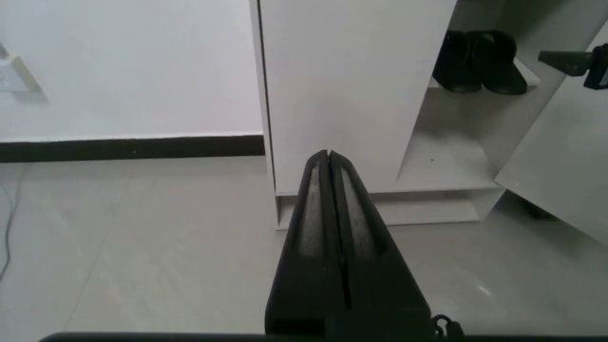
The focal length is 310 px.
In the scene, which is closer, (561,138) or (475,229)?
(561,138)

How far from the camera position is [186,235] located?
0.64 m

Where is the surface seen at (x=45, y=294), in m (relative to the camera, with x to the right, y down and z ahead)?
(-0.466, 0.217, 0.561)

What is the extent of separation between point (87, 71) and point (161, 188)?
27.2cm

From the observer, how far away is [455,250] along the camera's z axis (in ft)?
2.06

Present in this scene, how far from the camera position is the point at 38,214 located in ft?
2.17

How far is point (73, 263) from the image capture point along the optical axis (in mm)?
597

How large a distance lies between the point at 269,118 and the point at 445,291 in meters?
0.45

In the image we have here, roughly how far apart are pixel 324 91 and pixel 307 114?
0.134 ft

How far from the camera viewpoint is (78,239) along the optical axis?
0.63 meters

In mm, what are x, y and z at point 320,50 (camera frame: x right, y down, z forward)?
(22, -145, 363)

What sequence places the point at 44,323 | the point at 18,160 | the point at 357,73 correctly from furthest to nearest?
1. the point at 18,160
2. the point at 44,323
3. the point at 357,73

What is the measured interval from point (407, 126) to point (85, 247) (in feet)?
2.12

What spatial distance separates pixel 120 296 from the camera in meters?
0.56

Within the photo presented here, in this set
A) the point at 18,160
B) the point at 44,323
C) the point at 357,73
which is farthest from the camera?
the point at 18,160

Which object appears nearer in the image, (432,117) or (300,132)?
(300,132)

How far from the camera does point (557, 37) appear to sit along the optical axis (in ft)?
1.44

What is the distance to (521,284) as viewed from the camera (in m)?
0.59

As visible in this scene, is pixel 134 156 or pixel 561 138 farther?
pixel 134 156

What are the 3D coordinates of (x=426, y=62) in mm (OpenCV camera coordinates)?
(154, -139, 382)

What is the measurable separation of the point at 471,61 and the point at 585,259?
485mm

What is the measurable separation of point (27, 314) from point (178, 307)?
26.1 cm

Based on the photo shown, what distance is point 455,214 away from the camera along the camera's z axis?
0.67m
